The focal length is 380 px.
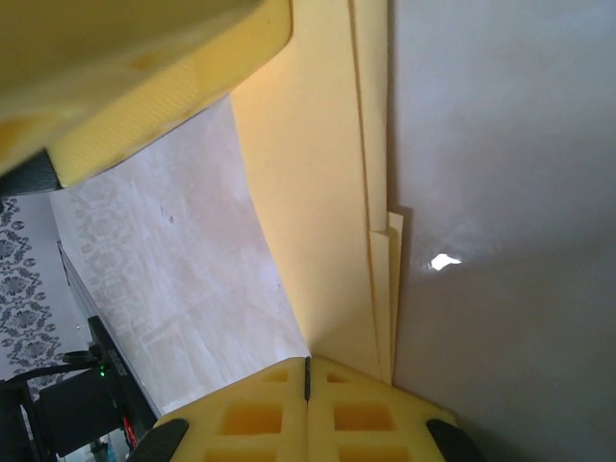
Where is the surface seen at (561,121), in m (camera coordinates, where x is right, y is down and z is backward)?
(0.029, -0.013, -0.043)

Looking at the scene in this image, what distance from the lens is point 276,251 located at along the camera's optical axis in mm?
93

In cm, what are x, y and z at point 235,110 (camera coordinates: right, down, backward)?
(-1.7, -2.9, -8.8)

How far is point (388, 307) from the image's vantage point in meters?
0.070

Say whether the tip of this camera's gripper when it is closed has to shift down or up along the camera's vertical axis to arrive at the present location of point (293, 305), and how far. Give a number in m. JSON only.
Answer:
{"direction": "up", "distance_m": 0.018}

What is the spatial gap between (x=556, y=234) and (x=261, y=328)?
0.286 ft

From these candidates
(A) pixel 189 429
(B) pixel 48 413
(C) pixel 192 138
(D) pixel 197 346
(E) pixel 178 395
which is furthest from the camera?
(B) pixel 48 413

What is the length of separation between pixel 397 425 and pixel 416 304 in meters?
0.020

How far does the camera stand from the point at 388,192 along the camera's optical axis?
0.065 m

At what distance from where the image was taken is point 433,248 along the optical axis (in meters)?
0.061

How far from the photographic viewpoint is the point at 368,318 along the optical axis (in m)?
0.074

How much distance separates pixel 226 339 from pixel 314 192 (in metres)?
0.084

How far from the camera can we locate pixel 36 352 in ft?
1.974

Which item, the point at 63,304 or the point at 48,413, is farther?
the point at 63,304

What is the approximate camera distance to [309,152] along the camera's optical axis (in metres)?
0.074

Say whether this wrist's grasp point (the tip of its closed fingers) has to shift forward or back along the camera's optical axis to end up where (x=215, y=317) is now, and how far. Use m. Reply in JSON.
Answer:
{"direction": "forward", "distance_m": 0.048}

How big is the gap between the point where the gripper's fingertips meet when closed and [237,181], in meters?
0.055

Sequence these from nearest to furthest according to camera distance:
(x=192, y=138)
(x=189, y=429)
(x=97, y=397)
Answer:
(x=189, y=429)
(x=192, y=138)
(x=97, y=397)

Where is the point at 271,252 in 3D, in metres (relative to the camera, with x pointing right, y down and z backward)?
(-0.009, 0.004, -0.094)

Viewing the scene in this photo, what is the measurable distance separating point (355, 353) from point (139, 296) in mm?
190

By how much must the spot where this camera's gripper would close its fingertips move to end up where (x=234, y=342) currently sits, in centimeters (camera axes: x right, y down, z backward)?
(-2.7, 0.3, -4.1)

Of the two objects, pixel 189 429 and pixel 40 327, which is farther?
pixel 40 327

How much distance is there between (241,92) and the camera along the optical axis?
8.4 cm

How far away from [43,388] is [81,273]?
0.130m

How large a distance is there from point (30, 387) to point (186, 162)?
35.6 cm

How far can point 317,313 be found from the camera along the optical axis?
3.39 inches
